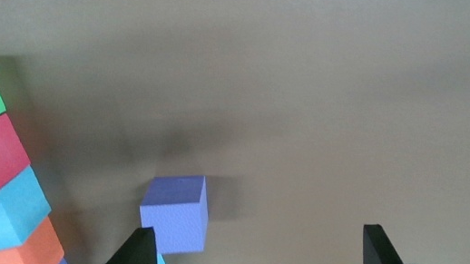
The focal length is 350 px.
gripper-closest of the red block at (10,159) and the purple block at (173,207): The purple block.
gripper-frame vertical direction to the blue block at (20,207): Down.
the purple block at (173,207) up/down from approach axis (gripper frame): Down by 67 millimetres.
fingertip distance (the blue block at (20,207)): 328 millimetres.
